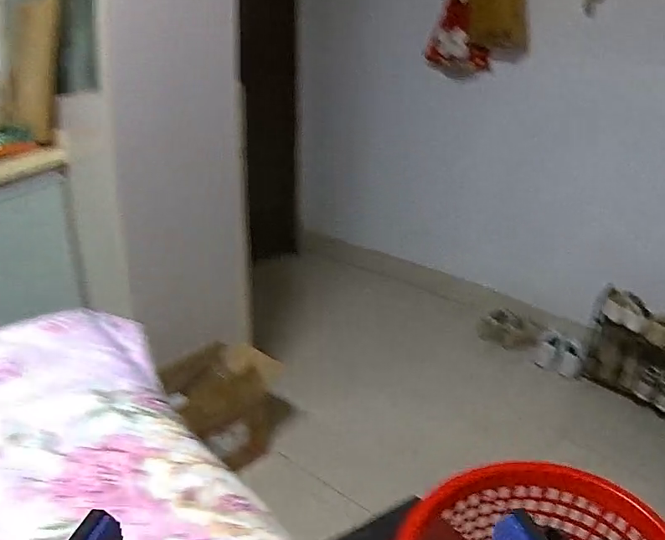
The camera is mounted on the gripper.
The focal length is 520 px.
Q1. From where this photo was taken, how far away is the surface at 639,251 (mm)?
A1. The depth is 1602 mm.

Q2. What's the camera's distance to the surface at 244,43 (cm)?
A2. Depth: 208.3 cm.

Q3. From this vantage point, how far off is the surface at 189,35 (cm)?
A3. The depth is 96.1 cm.

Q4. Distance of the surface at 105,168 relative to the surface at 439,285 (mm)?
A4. Approximately 1567 mm.

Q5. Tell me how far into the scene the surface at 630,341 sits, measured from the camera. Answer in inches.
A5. The depth is 59.0 in.

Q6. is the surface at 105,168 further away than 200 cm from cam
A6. Nope.

